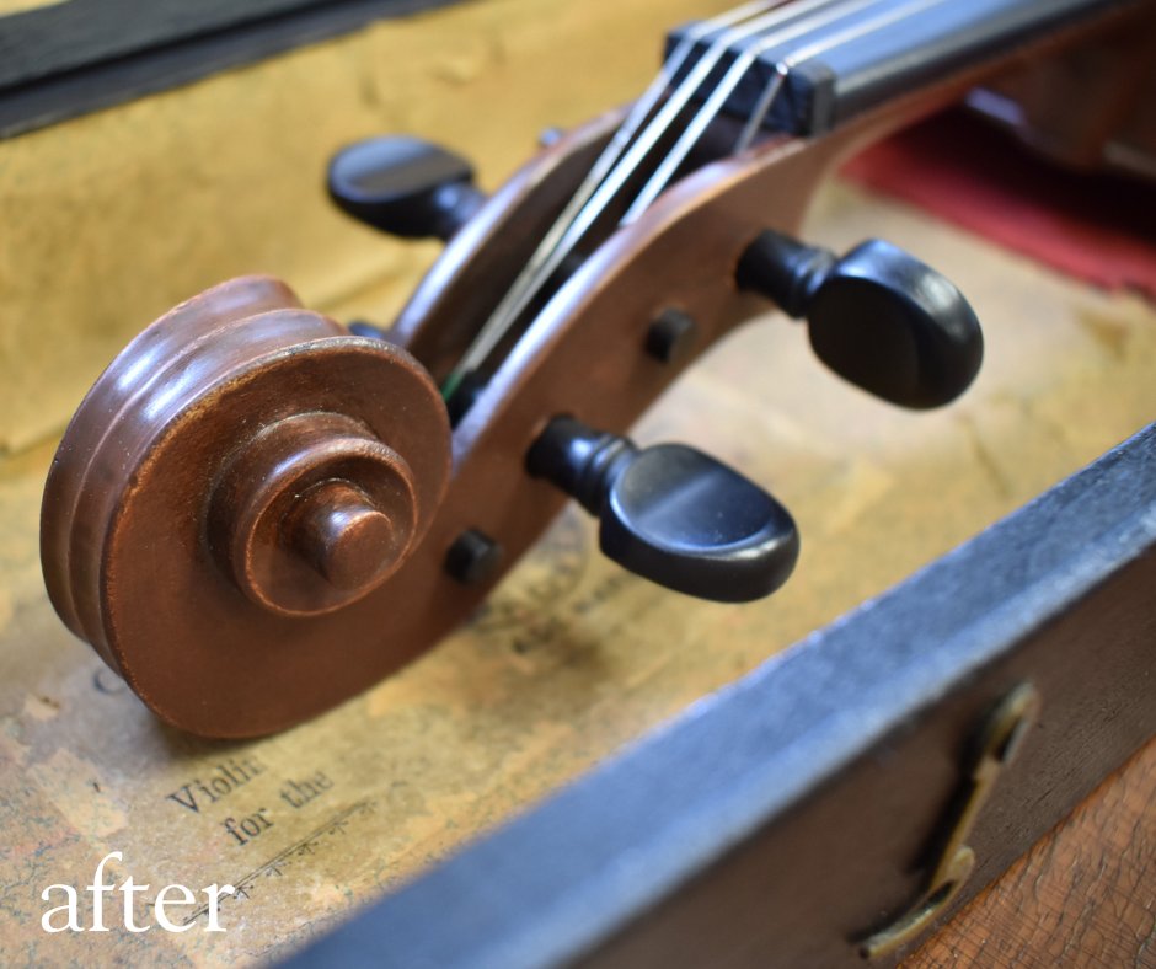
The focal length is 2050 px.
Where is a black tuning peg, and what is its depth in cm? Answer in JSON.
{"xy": [672, 513], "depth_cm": 25.2}
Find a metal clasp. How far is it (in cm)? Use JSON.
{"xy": [963, 820], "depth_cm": 22.2}
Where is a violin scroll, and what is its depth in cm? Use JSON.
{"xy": [240, 502], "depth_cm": 23.3}
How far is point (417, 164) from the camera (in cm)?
30.8
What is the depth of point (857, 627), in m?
0.21
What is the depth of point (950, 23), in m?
0.30
